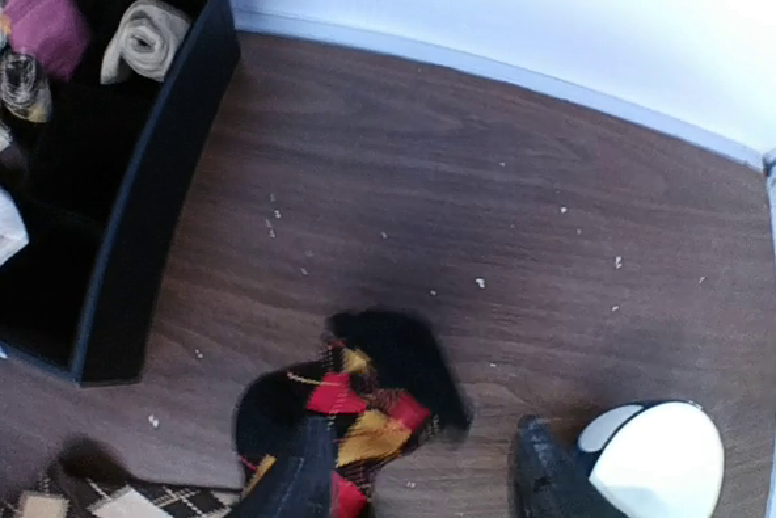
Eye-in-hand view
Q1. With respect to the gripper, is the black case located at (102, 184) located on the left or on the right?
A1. Left, no doubt.

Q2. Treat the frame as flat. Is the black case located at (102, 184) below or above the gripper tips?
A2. In the frame, the black case located at (102, 184) is above the gripper tips.

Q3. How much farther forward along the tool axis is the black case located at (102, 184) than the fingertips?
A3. Around 14.2 cm forward.

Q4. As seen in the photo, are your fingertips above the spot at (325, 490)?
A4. Yes.

